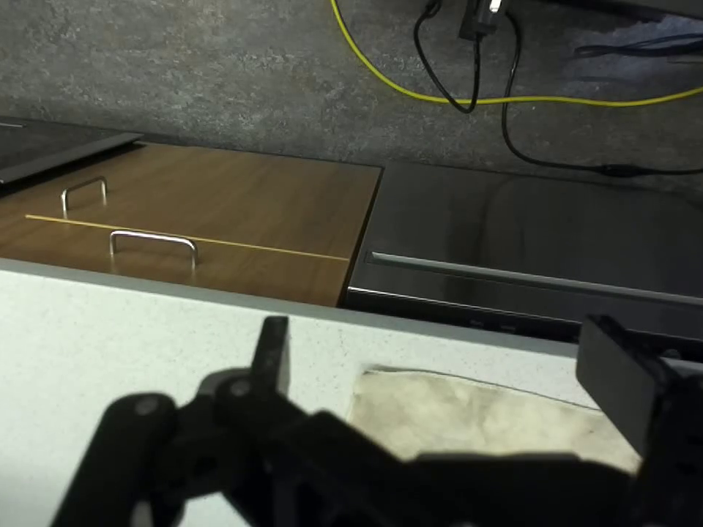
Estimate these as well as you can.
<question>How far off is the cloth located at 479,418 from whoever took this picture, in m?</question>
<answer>Looking through the camera, the cloth located at 479,418 is about 0.514 metres away.</answer>
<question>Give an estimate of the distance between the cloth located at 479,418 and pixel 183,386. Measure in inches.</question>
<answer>Measured in 3D, the distance from the cloth located at 479,418 to pixel 183,386 is 11.7 inches.</answer>
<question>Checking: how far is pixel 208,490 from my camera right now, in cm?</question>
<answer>Relative to the camera, pixel 208,490 sits at a depth of 11.4 centimetres.</answer>
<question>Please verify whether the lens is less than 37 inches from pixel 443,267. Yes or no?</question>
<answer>Yes</answer>
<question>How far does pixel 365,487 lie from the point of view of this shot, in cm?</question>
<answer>The distance between the lens and pixel 365,487 is 8.1 centimetres.</answer>
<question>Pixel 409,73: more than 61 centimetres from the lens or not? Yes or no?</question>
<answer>Yes</answer>
